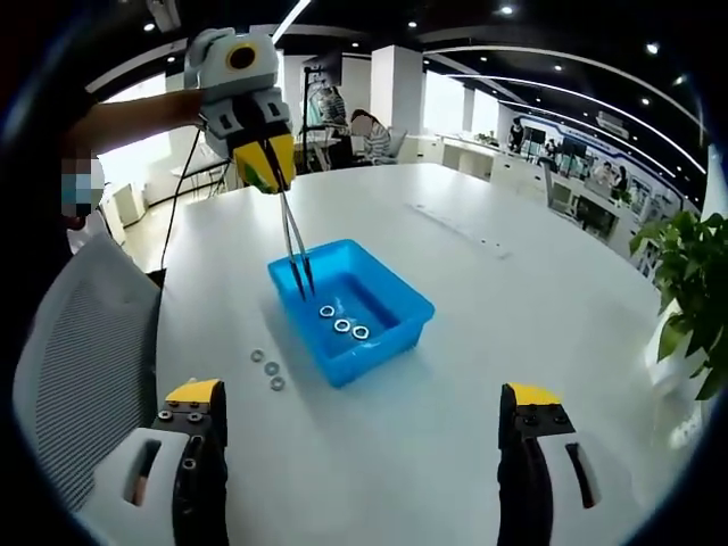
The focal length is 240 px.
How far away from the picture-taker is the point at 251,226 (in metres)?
0.480

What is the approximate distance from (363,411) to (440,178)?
925 millimetres

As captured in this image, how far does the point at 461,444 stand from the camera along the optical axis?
0.162m

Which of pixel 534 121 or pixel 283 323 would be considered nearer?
pixel 283 323

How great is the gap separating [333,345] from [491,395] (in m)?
0.176

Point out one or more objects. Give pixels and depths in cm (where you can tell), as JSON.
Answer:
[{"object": "loose washers", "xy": [271, 366], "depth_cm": 22.2}, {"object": "tweezers", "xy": [308, 276]}, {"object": "container", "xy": [398, 313], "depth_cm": 27.2}]

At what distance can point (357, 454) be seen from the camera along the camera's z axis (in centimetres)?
15.8

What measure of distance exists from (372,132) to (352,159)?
39.4 cm

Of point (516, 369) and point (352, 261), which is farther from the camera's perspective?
point (352, 261)

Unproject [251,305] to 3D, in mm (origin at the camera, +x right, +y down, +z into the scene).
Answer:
(-152, 36, 291)

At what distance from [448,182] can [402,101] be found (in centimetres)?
385.7

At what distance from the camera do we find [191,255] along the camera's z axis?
0.387 m

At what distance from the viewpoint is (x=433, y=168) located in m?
1.050

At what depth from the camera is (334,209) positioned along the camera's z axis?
550 millimetres

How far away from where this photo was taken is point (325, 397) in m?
0.201

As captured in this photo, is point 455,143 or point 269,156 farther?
point 455,143

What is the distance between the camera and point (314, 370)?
0.224 metres

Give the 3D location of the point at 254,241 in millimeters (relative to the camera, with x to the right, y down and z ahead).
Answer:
(-217, -70, 426)
